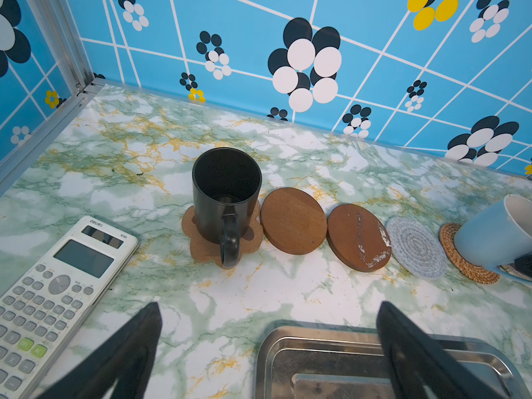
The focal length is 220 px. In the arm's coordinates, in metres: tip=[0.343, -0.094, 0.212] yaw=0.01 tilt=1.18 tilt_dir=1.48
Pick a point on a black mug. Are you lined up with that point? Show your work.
Black mug: pixel (226, 172)
Going straight down, the gripper lands at: (225, 360)
Offset right in the picture ≈ -0.025 m
Offset up in the picture ≈ 0.188 m
Picture right, in the arm's axes = (cos(yaw), sin(yaw)) = (cos(0.01), sin(0.01)) = (1.000, 0.010)
Picture up, in the arm's axes = (-sin(yaw), cos(yaw)) = (-0.010, 1.000)
Move = offset right × picture right + offset up × picture up = -0.025 × (1.000, 0.010) + 0.188 × (-0.010, 1.000) = (-0.027, 0.188) m
New position = tip + move = (0.343, -0.094) + (-0.027, 0.188) = (0.316, 0.094) m
Distance to move = √((-0.027)² + 0.188²) = 0.190 m
Lined up (within 0.02 m)? 0.190 ≥ 0.02, so no
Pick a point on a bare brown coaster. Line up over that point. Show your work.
Bare brown coaster: pixel (359, 240)
Going straight down, the gripper lands at: (225, 360)
Offset right in the picture ≈ 0.194 m
Offset up in the picture ≈ 0.144 m
Picture right, in the arm's axes = (cos(yaw), sin(yaw)) = (cos(0.01), sin(0.01)) = (1.000, 0.010)
Picture up, in the arm's axes = (-sin(yaw), cos(yaw)) = (-0.010, 1.000)
Move = offset right × picture right + offset up × picture up = 0.194 × (1.000, 0.010) + 0.144 × (-0.010, 1.000) = (0.193, 0.146) m
New position = tip + move = (0.343, -0.094) + (0.193, 0.146) = (0.536, 0.052) m
Distance to move = √(0.193² + 0.146²) = 0.242 m
Lined up before moving (within 0.02 m)? 0.242 ≥ 0.02, so no
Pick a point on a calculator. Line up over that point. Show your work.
Calculator: pixel (9, 356)
Going straight down, the gripper lands at: (225, 360)
Offset right in the picture ≈ -0.191 m
Offset up in the picture ≈ 0.001 m
Picture right, in the arm's axes = (cos(yaw), sin(yaw)) = (cos(0.01), sin(0.01)) = (1.000, 0.010)
Picture up, in the arm's axes = (-sin(yaw), cos(yaw)) = (-0.010, 1.000)
Move = offset right × picture right + offset up × picture up = -0.191 × (1.000, 0.010) + 0.001 × (-0.010, 1.000) = (-0.191, -0.001) m
New position = tip + move = (0.343, -0.094) + (-0.191, -0.001) = (0.152, -0.095) m
Distance to move = √((-0.191)² + (-0.001)²) = 0.191 m
Lined up before moving (within 0.02 m)? 0.191 ≥ 0.02, so no
